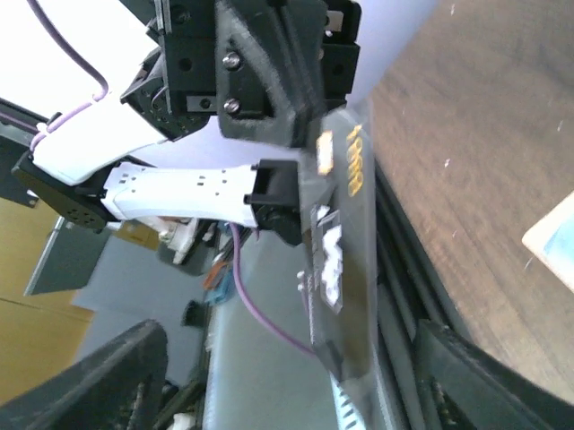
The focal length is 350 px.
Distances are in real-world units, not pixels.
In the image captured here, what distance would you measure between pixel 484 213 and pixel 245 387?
1.510 feet

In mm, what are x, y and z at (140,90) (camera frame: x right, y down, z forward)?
(-116, -99, 278)

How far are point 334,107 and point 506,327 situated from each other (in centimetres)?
20.8

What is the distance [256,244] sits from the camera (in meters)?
0.808

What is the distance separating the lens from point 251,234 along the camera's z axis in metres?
0.859

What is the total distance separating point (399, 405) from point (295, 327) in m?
0.224

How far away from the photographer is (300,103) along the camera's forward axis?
116 mm

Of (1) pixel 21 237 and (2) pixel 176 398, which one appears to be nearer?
(2) pixel 176 398

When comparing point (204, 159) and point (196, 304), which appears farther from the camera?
point (196, 304)

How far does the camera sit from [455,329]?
0.294 metres

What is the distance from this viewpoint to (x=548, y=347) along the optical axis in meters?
0.229

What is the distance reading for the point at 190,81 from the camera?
181 millimetres

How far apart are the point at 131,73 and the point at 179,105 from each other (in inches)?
6.48

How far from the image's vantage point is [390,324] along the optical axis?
355mm

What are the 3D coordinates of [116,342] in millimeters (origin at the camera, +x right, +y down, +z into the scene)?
(-37, 28, 77)

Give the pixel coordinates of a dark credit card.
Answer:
(345, 269)

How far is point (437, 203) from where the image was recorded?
1.201ft
